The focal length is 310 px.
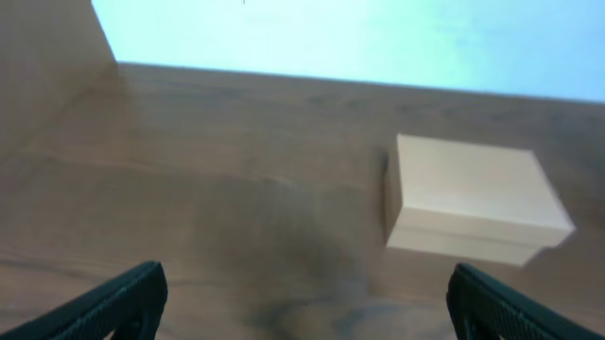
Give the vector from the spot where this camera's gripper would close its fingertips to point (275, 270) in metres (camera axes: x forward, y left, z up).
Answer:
(0.313, 0.039, -0.100)

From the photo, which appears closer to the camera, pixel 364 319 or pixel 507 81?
pixel 364 319

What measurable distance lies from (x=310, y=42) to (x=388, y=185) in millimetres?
408

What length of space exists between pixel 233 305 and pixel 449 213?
0.284 metres

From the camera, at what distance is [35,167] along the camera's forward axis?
51.9 centimetres

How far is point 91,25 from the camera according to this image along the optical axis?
0.682 m

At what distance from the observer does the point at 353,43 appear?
69.3 centimetres

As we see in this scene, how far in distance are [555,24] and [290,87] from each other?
56.6 centimetres

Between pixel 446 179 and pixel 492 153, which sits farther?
pixel 492 153

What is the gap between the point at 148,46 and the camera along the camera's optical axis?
2.427ft

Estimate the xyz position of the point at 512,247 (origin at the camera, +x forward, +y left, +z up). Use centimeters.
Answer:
(39.7, -27.0, -10.1)

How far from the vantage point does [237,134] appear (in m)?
0.594

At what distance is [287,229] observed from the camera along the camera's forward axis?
0.452 meters

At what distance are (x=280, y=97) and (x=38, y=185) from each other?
0.464m

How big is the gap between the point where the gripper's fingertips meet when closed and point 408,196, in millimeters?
302

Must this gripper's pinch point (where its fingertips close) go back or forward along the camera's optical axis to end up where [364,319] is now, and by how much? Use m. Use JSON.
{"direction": "forward", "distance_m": 0.274}

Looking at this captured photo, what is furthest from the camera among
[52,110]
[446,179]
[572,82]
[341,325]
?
[572,82]

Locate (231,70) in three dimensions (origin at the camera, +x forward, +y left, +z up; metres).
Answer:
(0.761, 0.185, 0.249)

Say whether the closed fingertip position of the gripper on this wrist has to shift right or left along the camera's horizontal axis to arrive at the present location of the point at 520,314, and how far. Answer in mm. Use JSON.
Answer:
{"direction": "right", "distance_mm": 47}

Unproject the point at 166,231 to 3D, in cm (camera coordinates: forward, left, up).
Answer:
(44.3, 20.1, -8.9)

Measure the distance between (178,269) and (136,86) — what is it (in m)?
0.490

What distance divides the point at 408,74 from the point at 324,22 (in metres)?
0.233

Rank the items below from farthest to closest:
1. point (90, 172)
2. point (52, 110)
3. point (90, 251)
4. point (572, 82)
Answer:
point (572, 82) > point (52, 110) > point (90, 172) > point (90, 251)

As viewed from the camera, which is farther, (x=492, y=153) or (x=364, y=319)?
(x=492, y=153)

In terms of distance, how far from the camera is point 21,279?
0.388 metres

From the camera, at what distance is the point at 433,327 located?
1.198 feet

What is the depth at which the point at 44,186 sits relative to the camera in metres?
0.492
